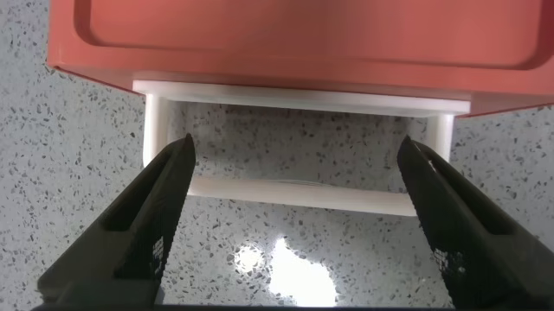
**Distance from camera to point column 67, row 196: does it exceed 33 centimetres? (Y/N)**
N.

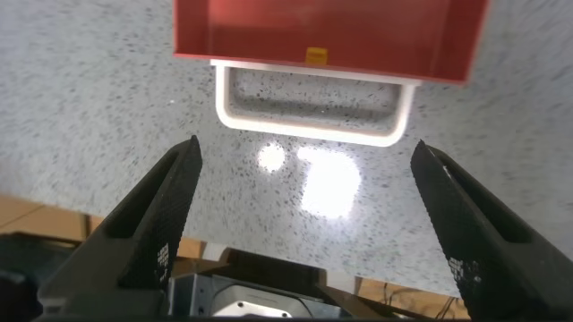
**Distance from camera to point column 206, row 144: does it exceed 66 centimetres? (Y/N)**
N.

